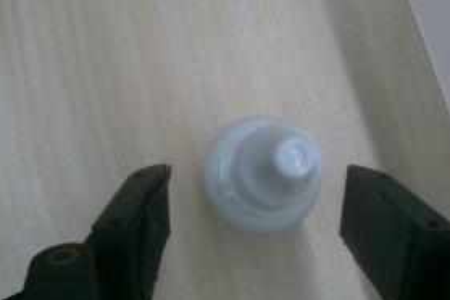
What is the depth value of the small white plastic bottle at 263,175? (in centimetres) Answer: 13.1 centimetres
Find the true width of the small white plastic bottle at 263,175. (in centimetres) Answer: 4.6 centimetres
